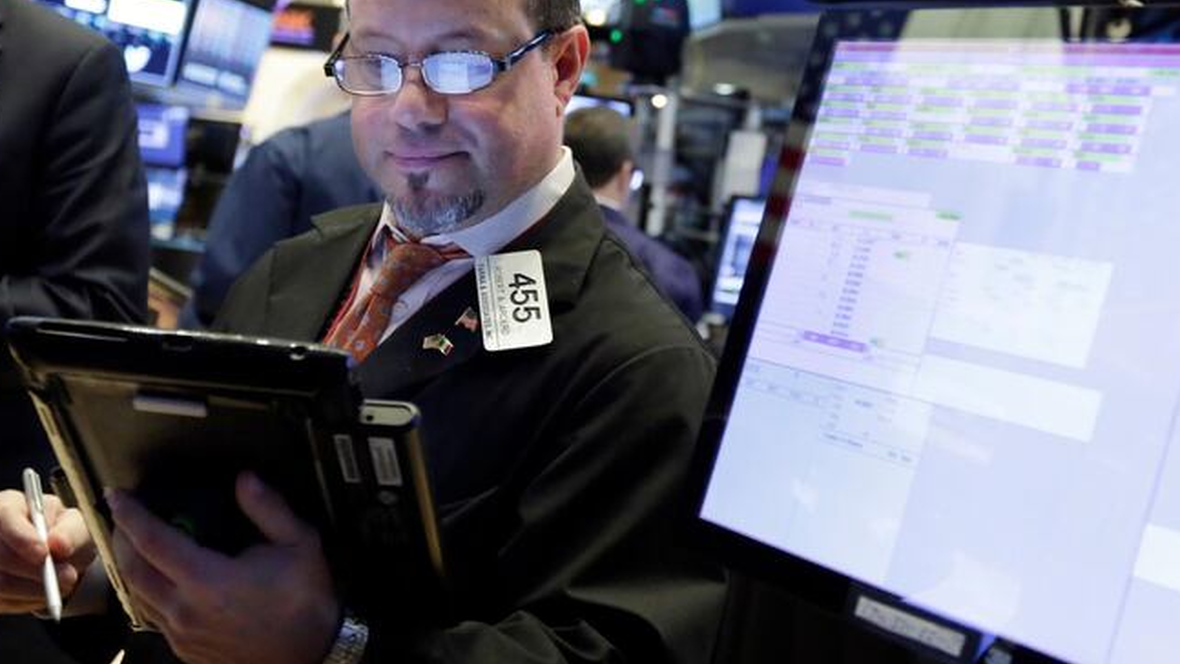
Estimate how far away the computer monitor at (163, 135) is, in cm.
578.5
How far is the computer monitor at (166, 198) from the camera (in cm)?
587.5
